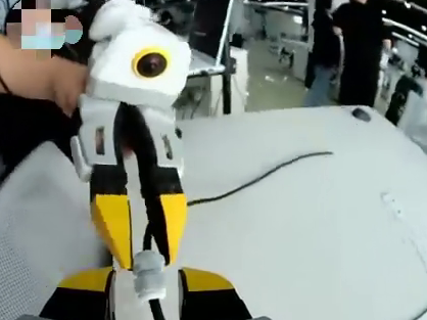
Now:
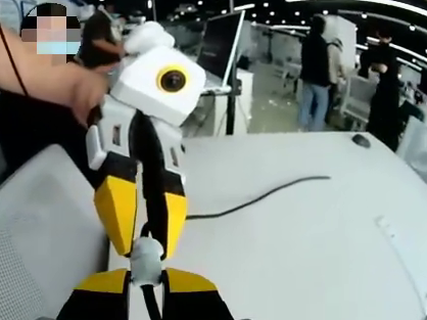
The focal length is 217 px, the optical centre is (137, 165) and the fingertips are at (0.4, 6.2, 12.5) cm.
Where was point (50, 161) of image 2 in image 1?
[43, 158]
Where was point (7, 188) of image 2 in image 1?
[4, 192]
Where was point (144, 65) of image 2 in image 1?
[117, 52]
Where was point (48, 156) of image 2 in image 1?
[41, 155]
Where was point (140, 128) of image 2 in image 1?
[127, 120]
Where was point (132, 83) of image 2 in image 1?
[106, 75]
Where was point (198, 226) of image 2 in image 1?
[200, 211]
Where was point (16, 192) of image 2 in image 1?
[13, 194]
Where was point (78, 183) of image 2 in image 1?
[73, 177]
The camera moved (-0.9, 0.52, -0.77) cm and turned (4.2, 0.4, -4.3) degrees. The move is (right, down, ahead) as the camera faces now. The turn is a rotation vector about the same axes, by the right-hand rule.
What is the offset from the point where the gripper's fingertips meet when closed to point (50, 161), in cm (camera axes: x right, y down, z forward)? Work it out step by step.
Match in image 1: (43, 158)
Lens distortion: small
Corrected for the turn = (43, 158) rotated by (-4.2, -0.4, 4.3) degrees = (41, 167)
Parallax in x = 41 - 50 = -9 px, too small to triangulate
Depth by eye ≈ 31.9 cm
Right of the camera ≈ -13.5 cm
Down from the camera ≈ -0.7 cm
From the fingertips = (right, down, depth) - fingertips = (-13.5, -0.7, 31.9) - (0.4, 6.2, 12.5) = (-13.9, -6.9, 19.4) cm
Between the fingers? no
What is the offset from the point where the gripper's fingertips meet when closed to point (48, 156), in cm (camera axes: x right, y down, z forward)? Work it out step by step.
Match in image 1: (41, 155)
Lens distortion: small
Corrected for the turn = (41, 155) rotated by (-4.2, -0.4, 4.3) degrees = (40, 164)
Parallax in x = 40 - 48 = -8 px, too small to triangulate
Depth by eye ≈ 31.7 cm
Right of the camera ≈ -13.8 cm
Down from the camera ≈ -1.3 cm
From the fingertips = (right, down, depth) - fingertips = (-13.8, -1.3, 31.7) - (0.4, 6.2, 12.5) = (-14.2, -7.5, 19.2) cm
Between the fingers? no
